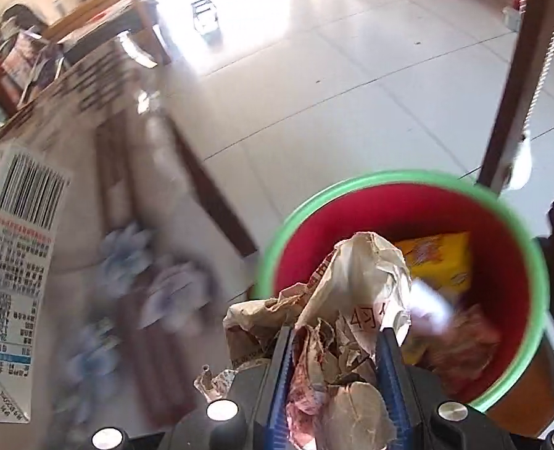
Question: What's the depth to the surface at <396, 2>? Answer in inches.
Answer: It's 69.9 in away.

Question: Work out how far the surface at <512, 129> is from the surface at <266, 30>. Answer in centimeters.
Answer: About 185.8 cm, straight-line.

